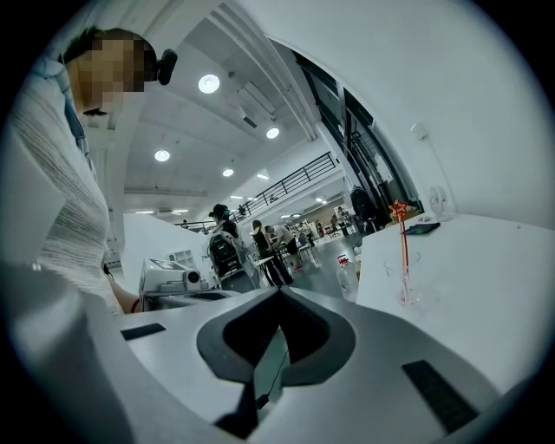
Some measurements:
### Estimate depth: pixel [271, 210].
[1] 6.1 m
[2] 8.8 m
1

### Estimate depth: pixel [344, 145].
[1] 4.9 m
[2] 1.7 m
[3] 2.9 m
3

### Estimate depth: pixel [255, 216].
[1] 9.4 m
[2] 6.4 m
2

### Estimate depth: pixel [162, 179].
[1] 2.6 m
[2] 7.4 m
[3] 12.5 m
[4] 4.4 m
4

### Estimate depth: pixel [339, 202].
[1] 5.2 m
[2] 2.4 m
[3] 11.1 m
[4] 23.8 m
1

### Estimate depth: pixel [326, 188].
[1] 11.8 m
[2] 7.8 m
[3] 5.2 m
3

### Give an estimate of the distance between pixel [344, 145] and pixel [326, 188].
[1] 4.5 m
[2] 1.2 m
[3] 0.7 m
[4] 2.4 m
4

